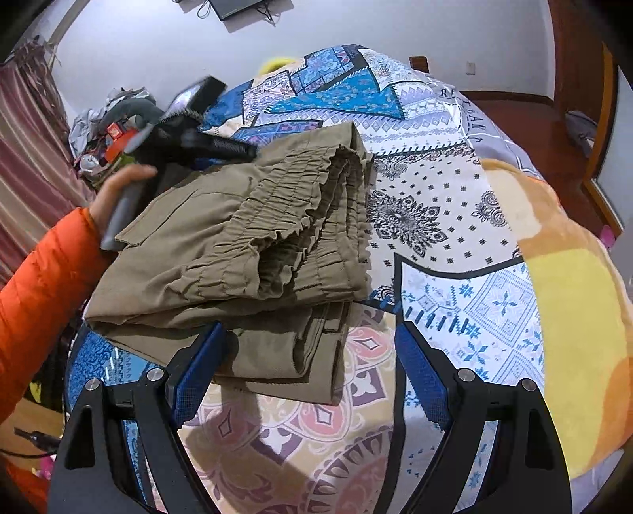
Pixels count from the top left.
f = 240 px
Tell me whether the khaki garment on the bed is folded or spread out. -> The khaki garment is folded.
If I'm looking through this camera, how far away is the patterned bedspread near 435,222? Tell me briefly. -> 231 mm.
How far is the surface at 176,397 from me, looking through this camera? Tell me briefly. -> 61 mm from the camera.
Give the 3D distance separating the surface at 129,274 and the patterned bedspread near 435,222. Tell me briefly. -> 275 mm
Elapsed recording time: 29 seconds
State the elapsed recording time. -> 29 seconds
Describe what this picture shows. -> A khaki garment with an elastic waistband lies on a bed with a patchwork-patterned cover, with black and blue gripper jaws in front and an orange-sleeved arm holding a similar device on the left.
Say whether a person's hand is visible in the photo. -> Yes, a person's hand is visible on the left.
